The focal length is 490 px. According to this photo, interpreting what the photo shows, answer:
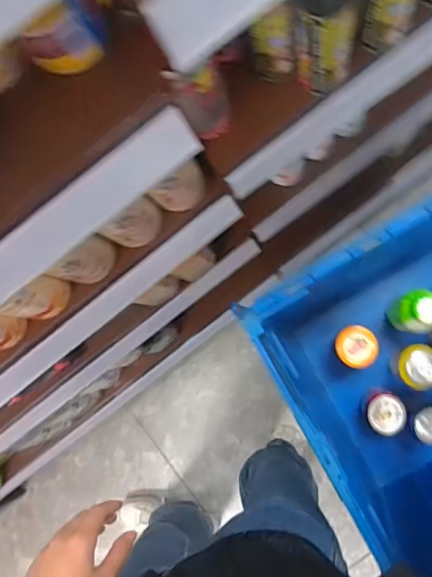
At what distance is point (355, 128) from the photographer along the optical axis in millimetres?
817

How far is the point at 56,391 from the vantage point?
0.935 meters

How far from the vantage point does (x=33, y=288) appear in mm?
569

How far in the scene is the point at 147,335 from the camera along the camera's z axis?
948 mm

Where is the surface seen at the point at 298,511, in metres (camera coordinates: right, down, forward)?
(0.107, 0.289, 0.599)

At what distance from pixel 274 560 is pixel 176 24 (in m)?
0.424

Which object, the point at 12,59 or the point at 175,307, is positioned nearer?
the point at 12,59

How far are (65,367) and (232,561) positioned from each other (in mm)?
555

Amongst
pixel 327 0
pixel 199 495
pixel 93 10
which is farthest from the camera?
pixel 199 495

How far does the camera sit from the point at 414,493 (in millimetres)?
742

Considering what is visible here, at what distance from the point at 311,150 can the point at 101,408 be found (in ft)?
2.584

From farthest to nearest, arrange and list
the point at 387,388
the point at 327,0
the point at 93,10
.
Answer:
1. the point at 387,388
2. the point at 327,0
3. the point at 93,10

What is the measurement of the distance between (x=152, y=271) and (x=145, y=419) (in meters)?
0.765

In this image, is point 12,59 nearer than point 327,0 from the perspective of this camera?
Yes

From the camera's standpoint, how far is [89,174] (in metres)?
0.389

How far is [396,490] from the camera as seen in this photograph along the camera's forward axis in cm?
76.8

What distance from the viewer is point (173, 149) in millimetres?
403

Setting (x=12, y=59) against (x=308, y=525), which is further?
(x=308, y=525)

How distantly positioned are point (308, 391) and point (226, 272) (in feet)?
0.874

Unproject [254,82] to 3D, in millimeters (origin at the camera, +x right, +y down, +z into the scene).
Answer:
(49, -236, 597)

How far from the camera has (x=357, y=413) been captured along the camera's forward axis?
0.798 meters

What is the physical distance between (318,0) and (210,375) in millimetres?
983

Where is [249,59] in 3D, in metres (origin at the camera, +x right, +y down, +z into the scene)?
(0.042, -0.253, 0.578)
